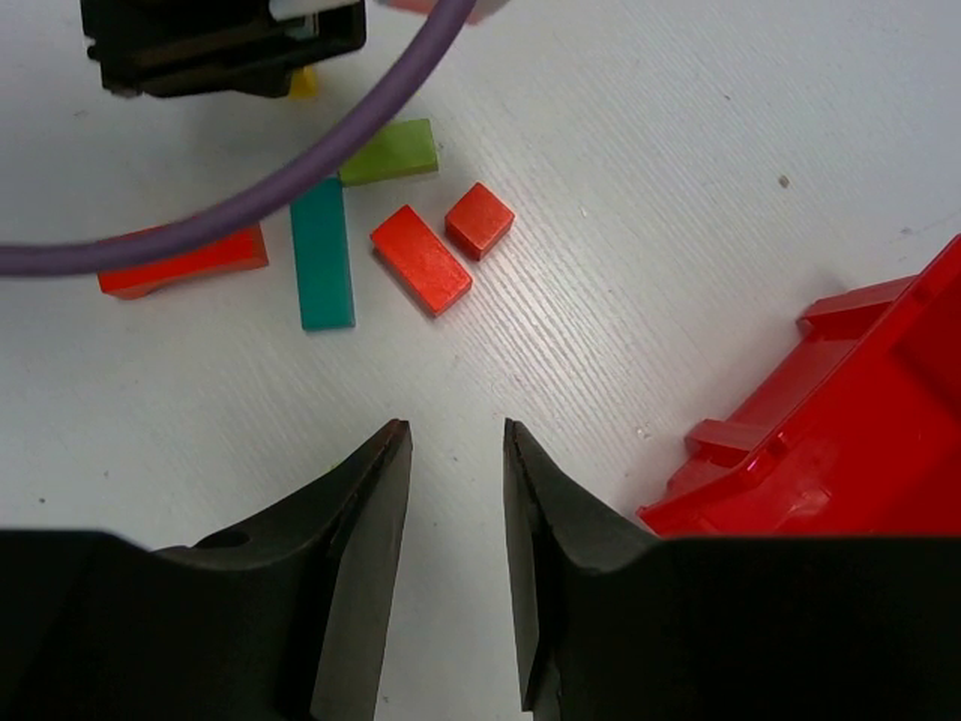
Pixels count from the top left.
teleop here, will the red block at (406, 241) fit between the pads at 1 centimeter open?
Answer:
no
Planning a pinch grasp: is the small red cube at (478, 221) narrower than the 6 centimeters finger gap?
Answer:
yes
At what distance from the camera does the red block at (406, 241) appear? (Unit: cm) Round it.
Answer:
~29 centimeters
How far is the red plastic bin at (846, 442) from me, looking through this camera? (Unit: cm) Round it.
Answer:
~31 centimeters
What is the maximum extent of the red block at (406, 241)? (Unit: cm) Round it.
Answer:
~5 centimeters
